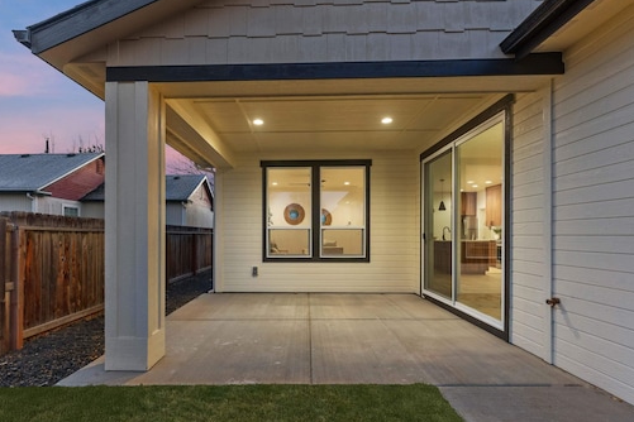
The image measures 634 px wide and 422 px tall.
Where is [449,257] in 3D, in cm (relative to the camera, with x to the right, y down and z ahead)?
(217, 78, 603)

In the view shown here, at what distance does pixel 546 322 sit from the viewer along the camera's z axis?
3.59m

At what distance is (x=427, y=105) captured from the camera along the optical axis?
494 cm

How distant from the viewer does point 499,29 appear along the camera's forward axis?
11.7 feet

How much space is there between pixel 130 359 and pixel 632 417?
388 cm

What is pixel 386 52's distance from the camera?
11.5 feet

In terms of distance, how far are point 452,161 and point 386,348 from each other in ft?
11.1

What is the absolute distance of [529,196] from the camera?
3990mm

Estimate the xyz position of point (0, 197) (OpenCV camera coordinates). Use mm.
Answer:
(-12496, -520, 13441)

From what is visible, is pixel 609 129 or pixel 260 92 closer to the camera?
pixel 609 129

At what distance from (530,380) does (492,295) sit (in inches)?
78.2

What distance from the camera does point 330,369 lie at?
10.5ft

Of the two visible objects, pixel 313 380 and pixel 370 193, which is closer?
pixel 313 380

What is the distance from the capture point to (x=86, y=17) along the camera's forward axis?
3.02 meters

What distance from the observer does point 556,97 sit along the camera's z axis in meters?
3.67

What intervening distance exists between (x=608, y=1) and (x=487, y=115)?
2.07 metres

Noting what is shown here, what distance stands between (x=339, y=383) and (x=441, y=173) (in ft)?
15.3

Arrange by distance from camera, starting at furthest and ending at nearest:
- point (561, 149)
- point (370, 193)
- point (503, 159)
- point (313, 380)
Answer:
point (370, 193) → point (503, 159) → point (561, 149) → point (313, 380)

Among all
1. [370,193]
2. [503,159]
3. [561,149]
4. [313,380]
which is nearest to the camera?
[313,380]

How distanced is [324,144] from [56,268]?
478 centimetres

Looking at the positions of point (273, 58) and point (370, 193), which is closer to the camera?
point (273, 58)

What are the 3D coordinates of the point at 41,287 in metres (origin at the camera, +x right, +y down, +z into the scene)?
(-3.32, 0.92, 4.06)

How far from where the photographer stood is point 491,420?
2.38 metres
